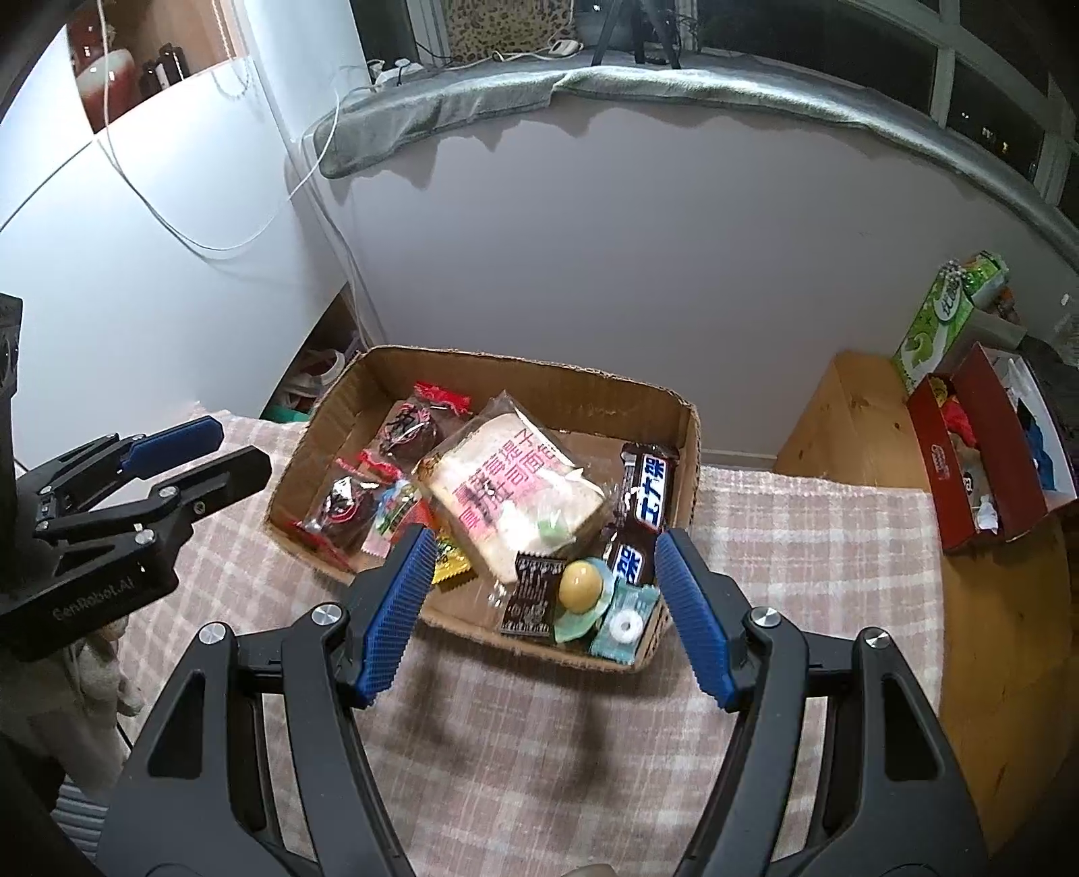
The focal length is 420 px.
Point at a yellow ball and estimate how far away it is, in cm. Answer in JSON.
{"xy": [582, 583], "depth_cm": 21.4}
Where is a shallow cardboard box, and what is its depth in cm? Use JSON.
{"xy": [593, 412], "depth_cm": 29.0}
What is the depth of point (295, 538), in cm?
25.2
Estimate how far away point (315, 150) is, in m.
0.49
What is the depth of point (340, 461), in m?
0.30
